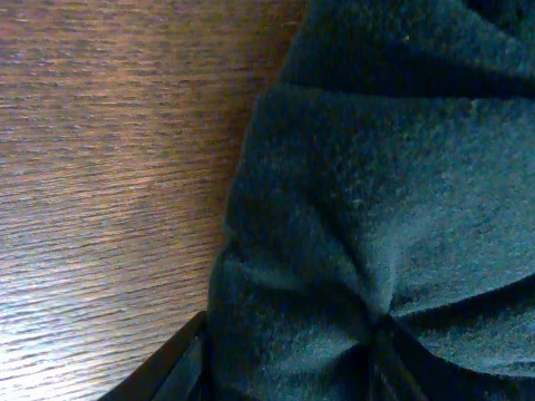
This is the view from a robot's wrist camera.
1. Give the along-axis distance from the fingertip plane to the garment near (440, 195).
1.8 centimetres.
2. need to line up on the garment, how much each way
Right by 4.0 centimetres / up by 3.1 centimetres.
